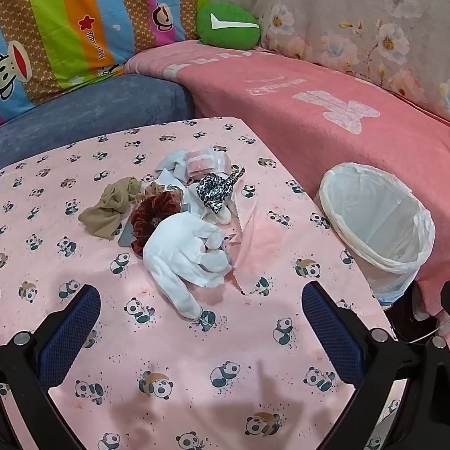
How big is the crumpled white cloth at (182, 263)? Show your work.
True size ≈ 8.8 cm
Endpoints: (162, 293), (211, 223)
Size in pixels = √((211 − 162)² + (293 − 223)²) = 85 px
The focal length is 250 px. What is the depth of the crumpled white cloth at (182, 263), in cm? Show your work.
Depth = focal length × true size ÷ size in pixels = 250 × 8.8 ÷ 85 = 25.9 cm
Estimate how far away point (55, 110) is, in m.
0.71
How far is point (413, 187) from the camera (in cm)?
36.4
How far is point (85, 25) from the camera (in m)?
0.67
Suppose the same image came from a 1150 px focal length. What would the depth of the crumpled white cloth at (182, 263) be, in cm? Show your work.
Depth = focal length × true size ÷ size in pixels = 1150 × 8.8 ÷ 85 = 119.1 cm
